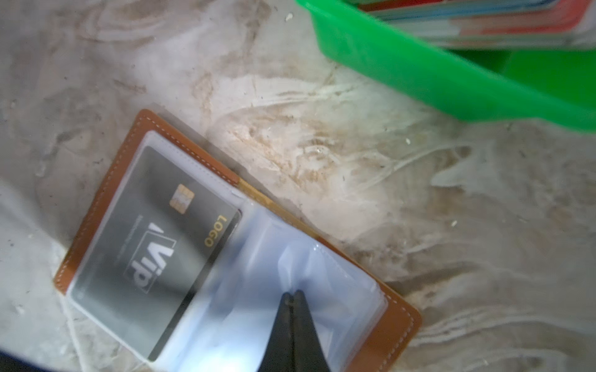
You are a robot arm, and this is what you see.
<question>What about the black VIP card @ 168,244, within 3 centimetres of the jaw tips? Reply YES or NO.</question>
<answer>NO</answer>
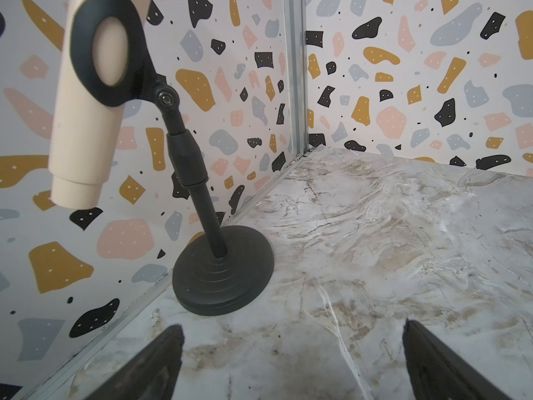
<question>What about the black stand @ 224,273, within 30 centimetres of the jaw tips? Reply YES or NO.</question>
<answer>YES</answer>
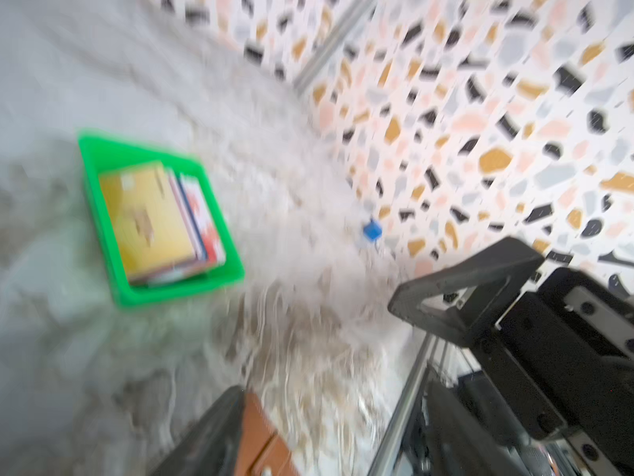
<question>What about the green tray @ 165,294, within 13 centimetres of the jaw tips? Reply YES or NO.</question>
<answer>NO</answer>
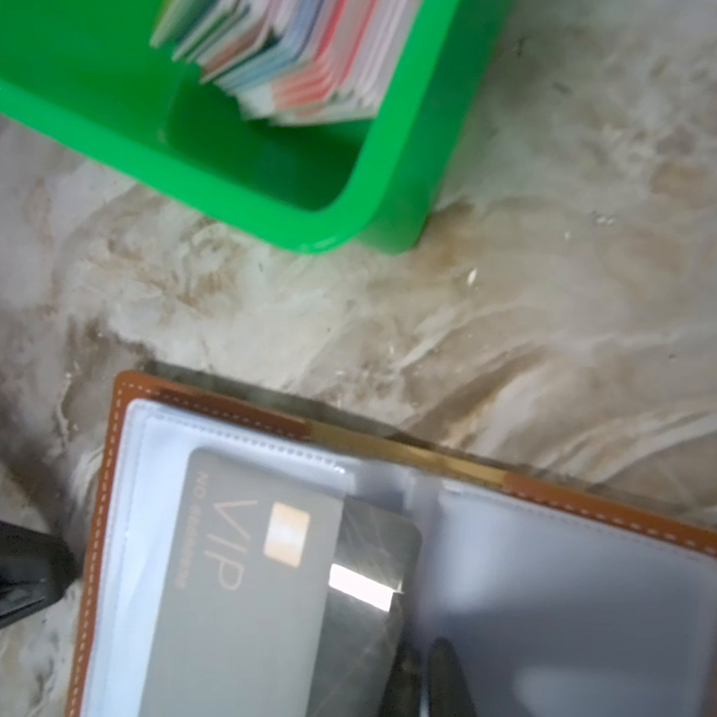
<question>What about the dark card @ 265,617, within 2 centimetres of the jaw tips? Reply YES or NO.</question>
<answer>NO</answer>
